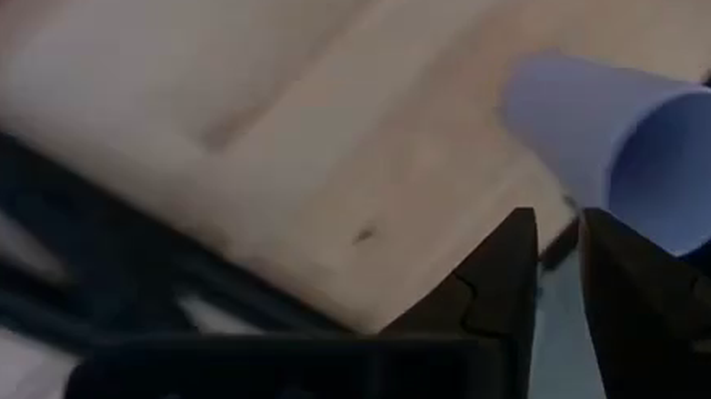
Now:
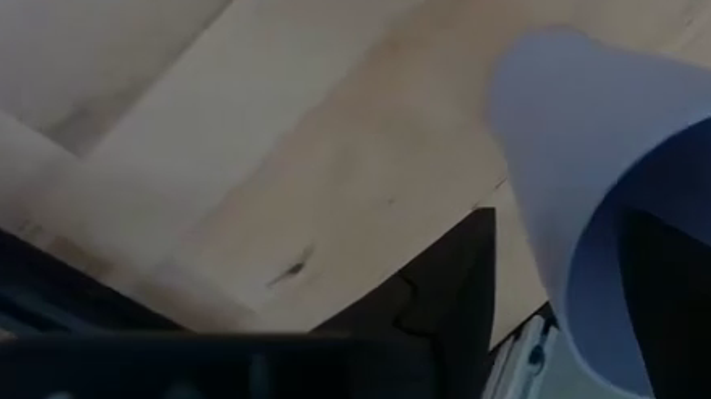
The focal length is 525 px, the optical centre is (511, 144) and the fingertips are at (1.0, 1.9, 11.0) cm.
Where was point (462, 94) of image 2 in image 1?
[483, 102]
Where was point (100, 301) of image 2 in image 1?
[226, 268]
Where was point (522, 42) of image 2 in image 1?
[523, 62]
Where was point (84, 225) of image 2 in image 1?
[216, 209]
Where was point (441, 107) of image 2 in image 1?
[469, 112]
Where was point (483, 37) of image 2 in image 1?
[497, 61]
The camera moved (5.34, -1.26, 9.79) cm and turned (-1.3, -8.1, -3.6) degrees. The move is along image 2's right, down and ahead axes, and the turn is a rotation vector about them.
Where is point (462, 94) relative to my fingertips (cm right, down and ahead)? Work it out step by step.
Same point in image 1: (483, 102)
Lens distortion: small
Corrected for the turn = (483, 102) rotated by (1.3, 8.1, 3.6) degrees = (560, 90)
Shift in x = 560 - 462 = 98 px
Pixels from centre = 560 - 511 = 49 px
Depth = (focal length × move right - pixels from centre × move ahead) / shift = (525 × 5.34 - 49 × 9.79) / 98 = (2803.5 - 479.71) / 98 = 2323.79 / 98 = 23.7 cm
Right of the camera = (x - centre x) × depth / focal length = (462 - 511) × 23.7 / 525 = -2.2 cm
Down from the camera = (y - centre y) × depth / focal length = (94 - 144) × 23.7 / 525 = -2.3 cm
From the fingertips = (right, down, depth) - fingertips = (-2.2, -2.3, 23.7) - (1.0, 1.9, 11.0) = (-3.2, -4.2, 12.7) cm
Would the fingertips close on that exact spot? no
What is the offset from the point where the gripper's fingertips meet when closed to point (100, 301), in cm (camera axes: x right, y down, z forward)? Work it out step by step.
Same point in image 1: (226, 268)
Lens distortion: small
Corrected for the turn = (226, 268) rotated by (1.3, 8.1, 3.6) degrees = (311, 233)
Shift in x = 311 - 100 = 211 px
Pixels from centre = 311 - 511 = -200 px
Depth = (focal length × move right - pixels from centre × move ahead) / shift = (525 × 5.34 - (-200) × 9.79) / 211 = (2803.5 - (-1958)) / 211 = 4761.5 / 211 = 22.6 cm
Right of the camera ≈ -17.9 cm
Down from the camera ≈ 6.9 cm
From the fingertips = (right, down, depth) - fingertips = (-17.9, 6.9, 22.6) - (1.0, 1.9, 11.0) = (-18.9, 5.0, 11.6) cm
Would the fingertips close on that exact spot? no
